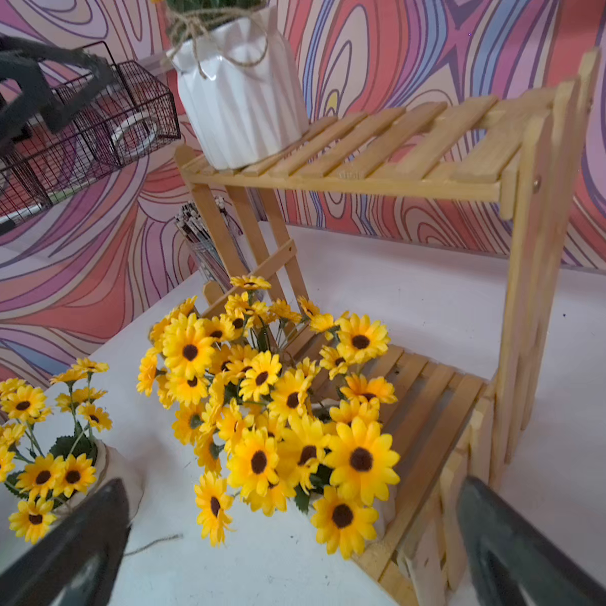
> How far ahead of the fingertips, along the gripper's axis, is the white ribbed sunflower pot @ column 243, row 104?
20.7 cm.
> For alignment with the white ribbed sunflower pot @ column 243, row 104, what lateral step should the arm take?
Left: 3.9 cm.
> To have my jaws aim straight at the white ribbed sunflower pot @ column 243, row 104, which way in my camera view: up or down?
Up.
